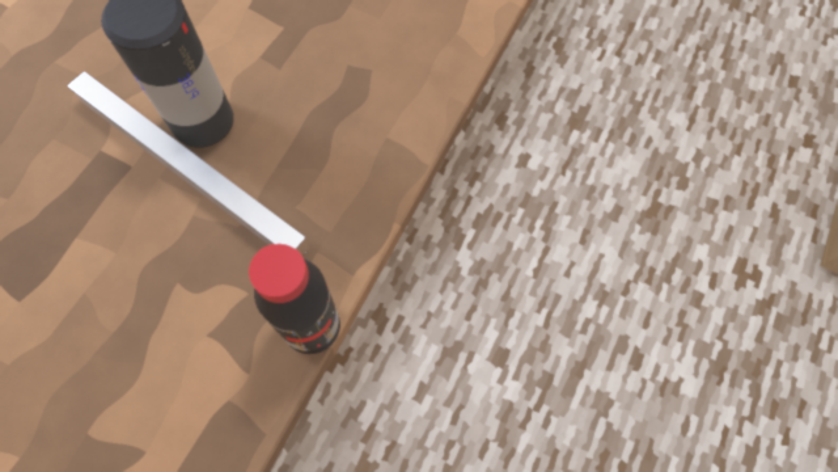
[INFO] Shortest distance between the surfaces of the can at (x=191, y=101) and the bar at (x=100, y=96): 0.5 centimetres
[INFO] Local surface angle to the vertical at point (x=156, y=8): 90 degrees
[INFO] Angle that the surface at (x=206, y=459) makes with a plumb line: 90 degrees
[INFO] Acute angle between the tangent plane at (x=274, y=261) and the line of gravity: 90 degrees
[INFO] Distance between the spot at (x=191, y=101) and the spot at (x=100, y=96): 10.6 centimetres
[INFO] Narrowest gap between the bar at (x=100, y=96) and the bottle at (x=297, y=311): 2.9 centimetres
